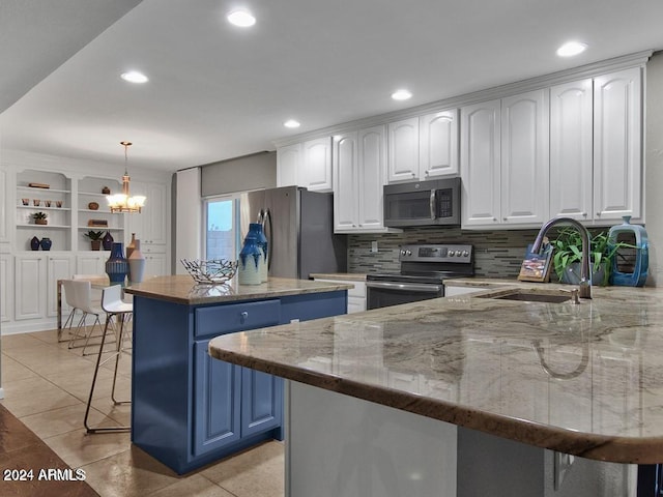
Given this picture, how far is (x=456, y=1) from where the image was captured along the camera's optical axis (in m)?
2.21

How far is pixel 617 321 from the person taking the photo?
126 cm

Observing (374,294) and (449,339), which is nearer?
(449,339)

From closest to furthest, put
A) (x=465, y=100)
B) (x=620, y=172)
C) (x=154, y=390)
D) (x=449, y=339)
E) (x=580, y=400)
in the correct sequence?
(x=580, y=400), (x=449, y=339), (x=154, y=390), (x=620, y=172), (x=465, y=100)

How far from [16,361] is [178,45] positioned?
3.38 m

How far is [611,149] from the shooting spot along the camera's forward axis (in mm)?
2863

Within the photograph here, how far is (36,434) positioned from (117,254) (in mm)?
1117

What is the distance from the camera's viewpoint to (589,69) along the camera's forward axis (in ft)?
9.66

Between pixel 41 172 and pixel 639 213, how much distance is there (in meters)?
6.77

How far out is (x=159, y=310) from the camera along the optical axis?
2182 mm

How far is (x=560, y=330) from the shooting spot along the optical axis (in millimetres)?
1087

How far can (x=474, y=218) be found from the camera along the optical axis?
11.5 ft

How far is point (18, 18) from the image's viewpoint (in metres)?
2.03

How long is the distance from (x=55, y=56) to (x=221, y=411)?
7.04ft

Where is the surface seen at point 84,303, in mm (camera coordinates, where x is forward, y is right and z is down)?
(4590, -2582, 579)

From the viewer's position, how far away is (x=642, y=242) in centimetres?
272

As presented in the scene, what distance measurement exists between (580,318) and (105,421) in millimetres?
2702

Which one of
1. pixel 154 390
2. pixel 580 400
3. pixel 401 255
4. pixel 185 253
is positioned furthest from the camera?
pixel 185 253

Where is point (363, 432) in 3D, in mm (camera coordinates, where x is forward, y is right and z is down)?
(823, 59, 344)

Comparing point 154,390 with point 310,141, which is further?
point 310,141

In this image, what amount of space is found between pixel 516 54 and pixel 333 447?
2781mm

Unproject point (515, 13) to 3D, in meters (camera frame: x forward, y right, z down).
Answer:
(2.32, 0.97, -1.24)
